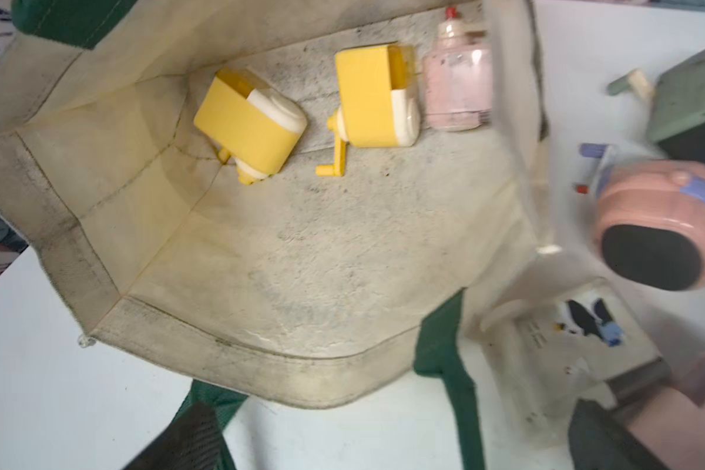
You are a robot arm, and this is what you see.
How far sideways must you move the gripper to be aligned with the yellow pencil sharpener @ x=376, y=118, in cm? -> Left by 1.9 centimeters.
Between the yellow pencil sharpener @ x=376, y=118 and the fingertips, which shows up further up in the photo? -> The yellow pencil sharpener @ x=376, y=118.
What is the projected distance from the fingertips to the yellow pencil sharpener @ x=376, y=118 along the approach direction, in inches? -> 10.8 inches.
